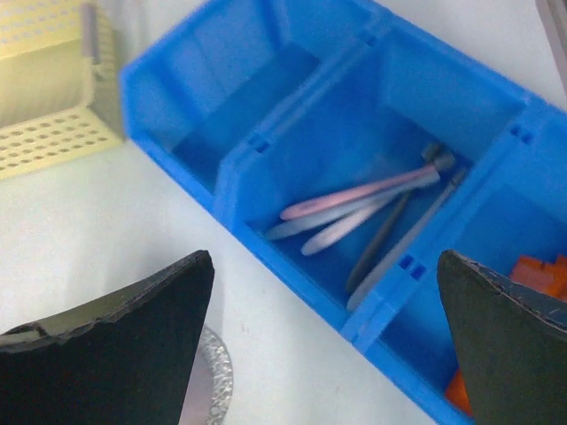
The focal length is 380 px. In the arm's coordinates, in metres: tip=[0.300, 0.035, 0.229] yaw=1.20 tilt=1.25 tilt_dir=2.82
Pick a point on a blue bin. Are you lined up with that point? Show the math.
Blue bin: pixel (294, 95)
Going straight down, the gripper lands at: (351, 309)
Gap right in the image ≈ -0.040 m
Gap up in the image ≈ 0.163 m
Image right, in the arm's axes = (cos(yaw), sin(yaw)) = (cos(1.20), sin(1.20)) = (0.362, 0.932)
Image up, in the arm's axes = (-sin(yaw), cos(yaw)) = (-0.932, 0.362)
Move = gap right * image right + gap up * image up = -0.040 * (0.362, 0.932) + 0.163 * (-0.932, 0.362) = (-0.166, 0.022) m
Target = tip + move = (0.300, 0.035) + (-0.166, 0.022) = (0.134, 0.057) m
Length of the move = sqrt((-0.166)^2 + 0.022^2) = 0.167 m
Lined up (within 0.02 m)? 0.167 >= 0.02, so no
